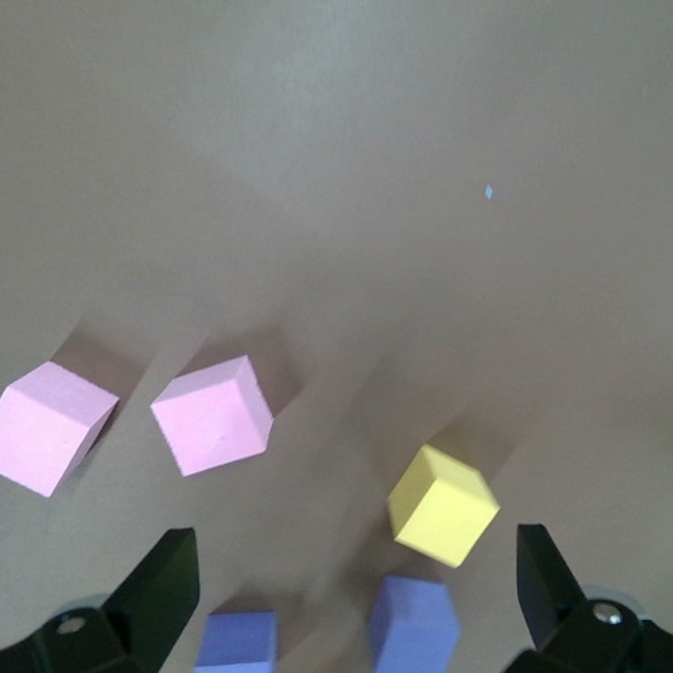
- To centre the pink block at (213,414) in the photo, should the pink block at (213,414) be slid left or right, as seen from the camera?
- Right.
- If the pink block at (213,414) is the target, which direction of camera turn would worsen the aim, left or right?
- Right.
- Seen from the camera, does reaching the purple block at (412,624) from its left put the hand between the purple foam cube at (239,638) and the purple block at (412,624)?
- Yes.
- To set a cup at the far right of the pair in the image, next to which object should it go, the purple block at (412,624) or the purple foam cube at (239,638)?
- The purple block.
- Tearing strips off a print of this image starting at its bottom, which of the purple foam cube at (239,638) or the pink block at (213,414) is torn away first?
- The purple foam cube.
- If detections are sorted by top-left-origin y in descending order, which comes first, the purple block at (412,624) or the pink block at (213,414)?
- The purple block.
